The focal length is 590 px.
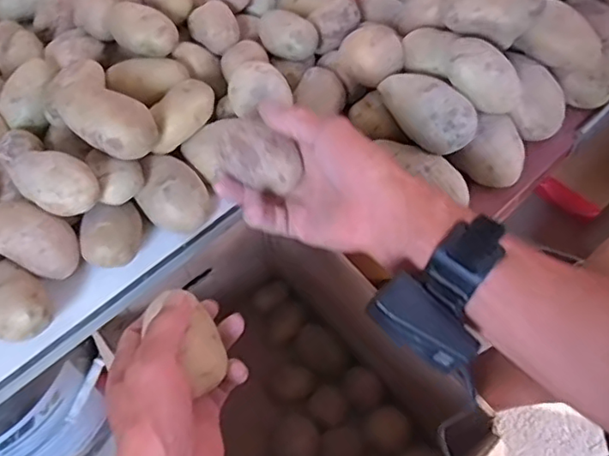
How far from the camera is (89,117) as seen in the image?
48.5cm

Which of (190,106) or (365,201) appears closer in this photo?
(365,201)

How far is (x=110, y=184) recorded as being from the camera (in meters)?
0.507

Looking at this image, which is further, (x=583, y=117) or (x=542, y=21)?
(x=583, y=117)

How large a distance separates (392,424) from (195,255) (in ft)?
1.123

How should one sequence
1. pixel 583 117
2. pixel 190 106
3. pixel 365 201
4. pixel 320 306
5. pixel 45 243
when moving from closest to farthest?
pixel 365 201 < pixel 45 243 < pixel 190 106 < pixel 583 117 < pixel 320 306

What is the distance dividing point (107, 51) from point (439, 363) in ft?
1.500

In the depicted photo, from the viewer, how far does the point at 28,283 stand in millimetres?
490

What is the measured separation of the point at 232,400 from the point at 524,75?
58.2cm

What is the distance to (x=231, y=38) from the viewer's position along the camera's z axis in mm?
609

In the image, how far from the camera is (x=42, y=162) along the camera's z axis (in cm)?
48.4

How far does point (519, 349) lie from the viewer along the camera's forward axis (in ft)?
1.211

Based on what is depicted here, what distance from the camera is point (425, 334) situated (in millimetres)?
369

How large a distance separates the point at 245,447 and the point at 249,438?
0.041ft

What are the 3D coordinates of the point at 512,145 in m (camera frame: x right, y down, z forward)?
(0.192, -0.076, 0.548)

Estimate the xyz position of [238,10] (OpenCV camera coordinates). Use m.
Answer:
(-0.071, -0.233, 0.636)

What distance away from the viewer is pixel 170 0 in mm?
608

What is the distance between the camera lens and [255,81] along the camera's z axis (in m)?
0.549

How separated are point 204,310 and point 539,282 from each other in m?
0.231

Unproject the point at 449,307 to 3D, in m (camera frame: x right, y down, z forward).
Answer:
(0.092, 0.050, 0.377)

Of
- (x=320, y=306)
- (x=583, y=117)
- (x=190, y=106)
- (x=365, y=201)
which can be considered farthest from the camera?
(x=320, y=306)

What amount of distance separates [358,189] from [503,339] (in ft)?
0.450

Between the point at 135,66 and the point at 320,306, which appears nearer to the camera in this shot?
the point at 135,66
